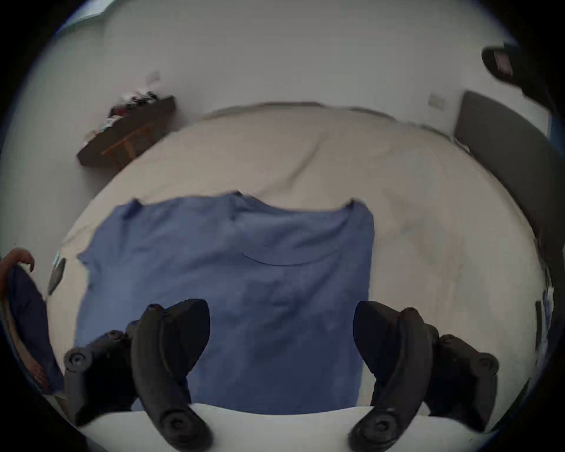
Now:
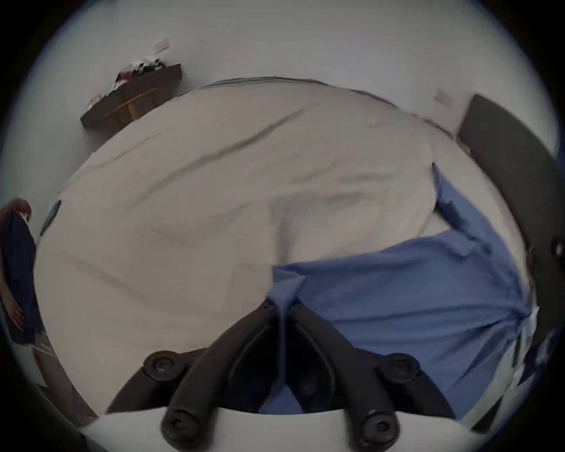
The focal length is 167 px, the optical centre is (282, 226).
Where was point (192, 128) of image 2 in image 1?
[201, 173]
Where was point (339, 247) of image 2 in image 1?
hidden
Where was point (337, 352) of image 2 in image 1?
on the gripper
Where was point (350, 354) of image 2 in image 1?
on the gripper
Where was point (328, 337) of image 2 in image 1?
on the gripper
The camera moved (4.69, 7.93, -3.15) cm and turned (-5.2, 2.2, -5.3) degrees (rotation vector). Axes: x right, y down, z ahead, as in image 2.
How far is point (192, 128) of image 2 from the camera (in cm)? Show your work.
Match in image 1: (201, 173)
Lens distortion: too large to triangulate
Depth ≈ 28.7 cm
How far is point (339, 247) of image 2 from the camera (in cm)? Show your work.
Match in image 1: hidden, so can't triangulate
Depth ≈ 14.2 cm
